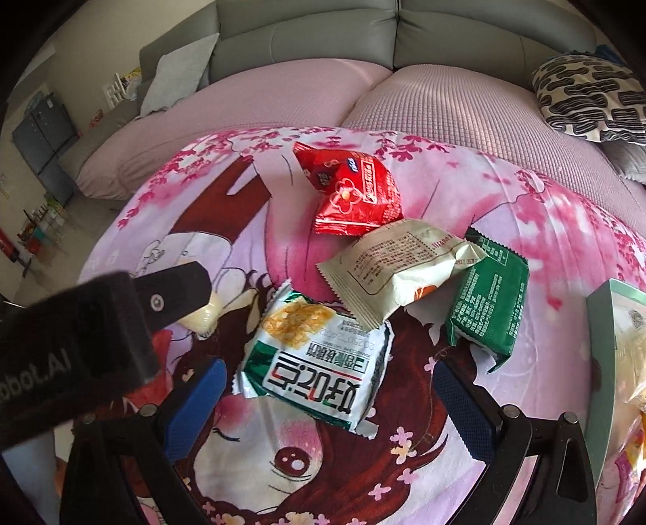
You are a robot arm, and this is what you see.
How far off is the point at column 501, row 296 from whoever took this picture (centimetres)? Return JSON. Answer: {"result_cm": 11.0}
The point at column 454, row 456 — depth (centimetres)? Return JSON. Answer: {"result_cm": 9.6}
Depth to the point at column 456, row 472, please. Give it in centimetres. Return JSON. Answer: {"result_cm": 9.1}
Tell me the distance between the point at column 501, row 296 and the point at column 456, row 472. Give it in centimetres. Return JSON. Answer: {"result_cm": 9.9}
